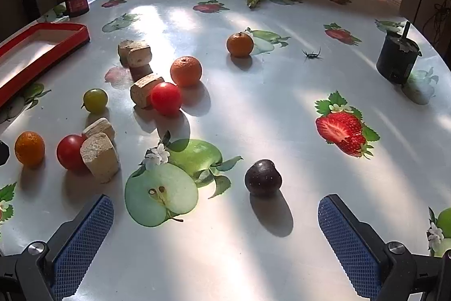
**Question:** Looking at the front of a transparency of this image, is the small dark bottle at (x=77, y=1) on the right or left of the plum?
**Answer:** Left.

**Question:** In a list sorted by increasing x-coordinate, would an object exactly at the image centre come after or before the red tray at (x=8, y=84)?
**Answer:** After.

**Question:** If I want to set a napkin beside the small dark bottle at (x=77, y=1) on the side away from the plum, which side of the small dark bottle at (x=77, y=1) is that in the image, right or left?
**Answer:** Left.

**Question:** Would turning the camera to the left make the red tray at (x=8, y=84) drift toward the edge of the frame?
**Answer:** No.

**Question:** Moving straight from the camera at a steady speed, which of the plum or the small dark bottle at (x=77, y=1) would be reached sooner?
**Answer:** The plum.

